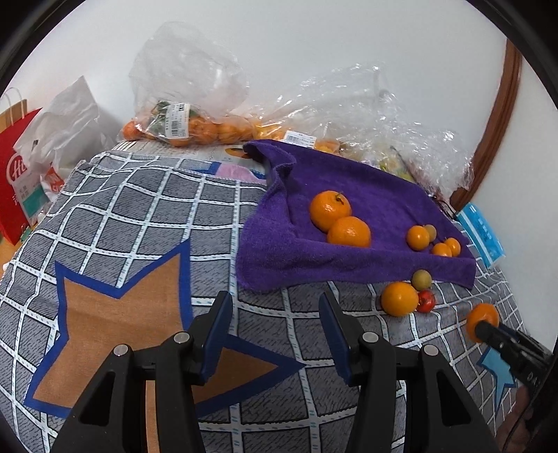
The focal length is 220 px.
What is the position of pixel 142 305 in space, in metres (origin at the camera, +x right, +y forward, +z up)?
(-0.087, 0.117, -0.041)

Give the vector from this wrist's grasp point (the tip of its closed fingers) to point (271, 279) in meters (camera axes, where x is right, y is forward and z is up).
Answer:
(-0.002, 0.020, 0.008)

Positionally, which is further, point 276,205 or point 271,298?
point 276,205

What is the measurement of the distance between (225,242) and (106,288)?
10.3cm

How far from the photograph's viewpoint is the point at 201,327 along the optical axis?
3.20 inches

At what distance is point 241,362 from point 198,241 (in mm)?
103

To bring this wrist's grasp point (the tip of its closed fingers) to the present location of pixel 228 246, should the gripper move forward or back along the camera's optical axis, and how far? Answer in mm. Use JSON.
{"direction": "forward", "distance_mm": 36}

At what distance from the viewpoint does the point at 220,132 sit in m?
0.319

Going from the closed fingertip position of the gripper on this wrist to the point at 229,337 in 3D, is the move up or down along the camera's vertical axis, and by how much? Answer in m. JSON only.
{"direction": "down", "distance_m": 0.021}

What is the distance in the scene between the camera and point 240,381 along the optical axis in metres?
0.099

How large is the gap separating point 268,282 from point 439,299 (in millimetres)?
216

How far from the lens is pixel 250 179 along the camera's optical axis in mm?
263

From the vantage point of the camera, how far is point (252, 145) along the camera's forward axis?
25.6 cm

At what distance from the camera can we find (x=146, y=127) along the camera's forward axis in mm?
249

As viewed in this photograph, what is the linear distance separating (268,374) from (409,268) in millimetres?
172

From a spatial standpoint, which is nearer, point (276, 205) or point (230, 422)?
point (230, 422)

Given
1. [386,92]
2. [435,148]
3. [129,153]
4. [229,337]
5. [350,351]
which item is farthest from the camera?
[386,92]

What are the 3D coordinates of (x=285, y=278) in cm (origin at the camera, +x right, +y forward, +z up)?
(0.7, 15.6, -2.7)

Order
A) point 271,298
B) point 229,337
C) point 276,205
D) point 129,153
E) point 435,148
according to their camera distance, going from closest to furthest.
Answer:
1. point 229,337
2. point 271,298
3. point 276,205
4. point 129,153
5. point 435,148

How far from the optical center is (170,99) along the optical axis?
0.634ft

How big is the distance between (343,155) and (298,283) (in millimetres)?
306

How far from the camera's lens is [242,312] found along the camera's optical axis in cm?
12.9

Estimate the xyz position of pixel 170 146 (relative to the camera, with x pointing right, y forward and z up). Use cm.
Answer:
(-17.1, 29.2, 15.5)

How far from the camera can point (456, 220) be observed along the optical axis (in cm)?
39.7

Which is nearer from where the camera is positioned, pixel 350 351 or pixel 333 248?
pixel 350 351

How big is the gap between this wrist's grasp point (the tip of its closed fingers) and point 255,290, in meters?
0.021

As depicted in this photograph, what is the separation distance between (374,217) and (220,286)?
231 millimetres
